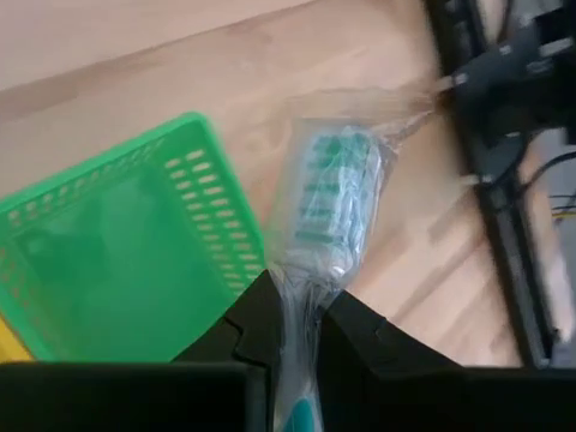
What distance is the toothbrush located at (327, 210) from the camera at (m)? That's 0.096 meters.
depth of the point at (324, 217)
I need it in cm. It's 9.6 centimeters away.
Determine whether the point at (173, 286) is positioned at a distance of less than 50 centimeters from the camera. yep
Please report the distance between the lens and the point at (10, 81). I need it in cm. About 18.0 centimeters from the camera.
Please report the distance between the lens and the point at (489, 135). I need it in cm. 41.5 centimeters or so.
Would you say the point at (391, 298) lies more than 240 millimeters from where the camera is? yep
